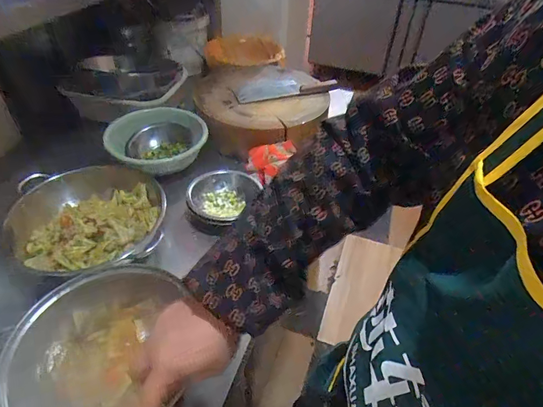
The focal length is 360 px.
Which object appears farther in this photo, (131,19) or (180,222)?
(131,19)

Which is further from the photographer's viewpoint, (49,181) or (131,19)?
(131,19)

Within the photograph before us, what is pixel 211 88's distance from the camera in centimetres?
107.8

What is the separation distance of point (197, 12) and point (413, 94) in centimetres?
118.2

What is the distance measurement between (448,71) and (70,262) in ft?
2.185

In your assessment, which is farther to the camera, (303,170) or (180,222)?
(180,222)

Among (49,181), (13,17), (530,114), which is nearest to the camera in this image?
(530,114)

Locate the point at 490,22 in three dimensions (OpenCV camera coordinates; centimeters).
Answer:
(16.7, -13.8, 27.8)

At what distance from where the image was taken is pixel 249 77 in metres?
1.216

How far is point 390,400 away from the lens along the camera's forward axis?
26.2cm

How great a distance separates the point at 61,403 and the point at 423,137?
602 mm

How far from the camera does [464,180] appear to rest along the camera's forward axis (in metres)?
0.255

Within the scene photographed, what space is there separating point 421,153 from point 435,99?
0.049 meters

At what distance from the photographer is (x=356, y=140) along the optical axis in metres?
0.347

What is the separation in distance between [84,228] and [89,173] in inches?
6.25

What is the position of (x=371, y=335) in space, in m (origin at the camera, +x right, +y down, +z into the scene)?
(0.085, 0.113, 0.311)

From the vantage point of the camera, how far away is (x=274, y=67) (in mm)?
1243

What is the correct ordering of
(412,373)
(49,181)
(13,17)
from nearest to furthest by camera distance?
(412,373) → (13,17) → (49,181)

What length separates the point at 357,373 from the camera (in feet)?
1.024

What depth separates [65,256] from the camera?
66.7 centimetres

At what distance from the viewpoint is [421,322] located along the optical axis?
0.838 feet

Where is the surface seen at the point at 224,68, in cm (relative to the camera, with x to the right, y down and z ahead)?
(-15.1, -43.2, 117.0)

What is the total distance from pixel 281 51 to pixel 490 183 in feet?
4.037
